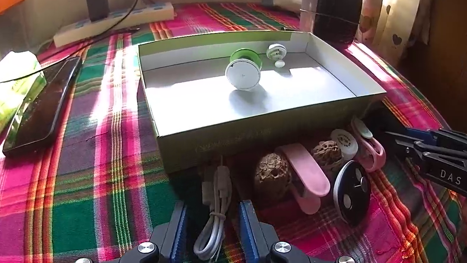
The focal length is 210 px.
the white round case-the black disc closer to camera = black disc
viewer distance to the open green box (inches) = 5
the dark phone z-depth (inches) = 7
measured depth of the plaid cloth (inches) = 5
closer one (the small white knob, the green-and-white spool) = green-and-white spool
